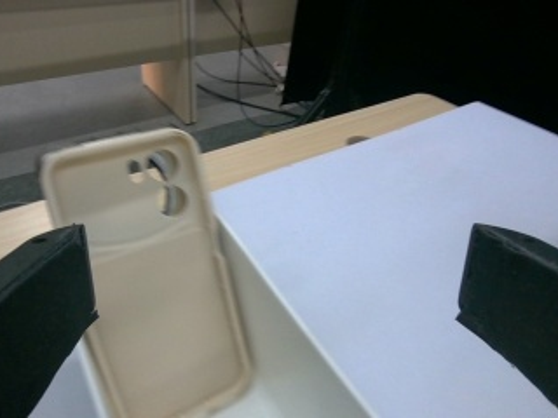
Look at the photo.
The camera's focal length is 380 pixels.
the beige phone case at 152,270 / the spot at 84,380 distance:
9.6 cm
sensor-to-beige phone case at 152,270 distance:
21.4 cm
direct distance the spot at 103,80–the spot at 176,338:
227.0 cm
measured depth of the spot at 213,119:
186.8 cm
the spot at 433,352 depth estimate:
28.7 cm
